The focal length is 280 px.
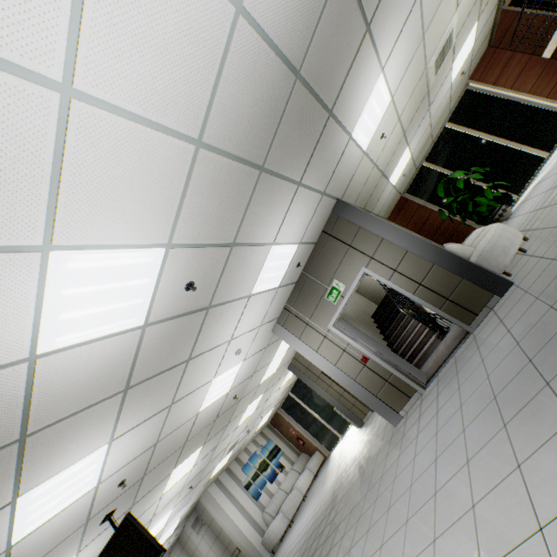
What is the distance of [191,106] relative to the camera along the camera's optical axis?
7.19ft

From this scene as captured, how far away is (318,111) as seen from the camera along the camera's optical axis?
140 inches

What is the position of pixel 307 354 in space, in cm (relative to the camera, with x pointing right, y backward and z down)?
(67, -642, 175)

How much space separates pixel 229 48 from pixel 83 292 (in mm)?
2290

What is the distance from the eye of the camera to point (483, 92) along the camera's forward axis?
9.23 m

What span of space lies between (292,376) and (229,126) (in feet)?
40.0

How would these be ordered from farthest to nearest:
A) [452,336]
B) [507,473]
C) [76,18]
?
1. [452,336]
2. [507,473]
3. [76,18]

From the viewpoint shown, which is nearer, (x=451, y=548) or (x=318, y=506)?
(x=451, y=548)

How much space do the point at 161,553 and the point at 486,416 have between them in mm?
5144

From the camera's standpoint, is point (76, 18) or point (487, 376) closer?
point (76, 18)

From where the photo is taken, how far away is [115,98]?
176 centimetres

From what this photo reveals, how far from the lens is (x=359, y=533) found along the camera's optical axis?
3.92m

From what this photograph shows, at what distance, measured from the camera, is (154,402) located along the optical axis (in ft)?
13.7

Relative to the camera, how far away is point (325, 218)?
5.75m

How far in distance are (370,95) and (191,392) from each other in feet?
19.3

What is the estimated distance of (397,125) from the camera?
6.17 m

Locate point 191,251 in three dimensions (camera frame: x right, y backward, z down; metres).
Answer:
(-0.95, -3.07, -0.30)

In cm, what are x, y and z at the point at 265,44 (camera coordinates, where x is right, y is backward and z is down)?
(-11, -242, -203)

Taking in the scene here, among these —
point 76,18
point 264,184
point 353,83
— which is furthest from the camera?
point 353,83

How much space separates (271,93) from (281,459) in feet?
49.8

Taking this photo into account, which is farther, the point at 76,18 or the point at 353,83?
the point at 353,83

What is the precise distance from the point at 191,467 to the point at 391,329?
22.8 ft

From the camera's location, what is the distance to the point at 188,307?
11.8 feet
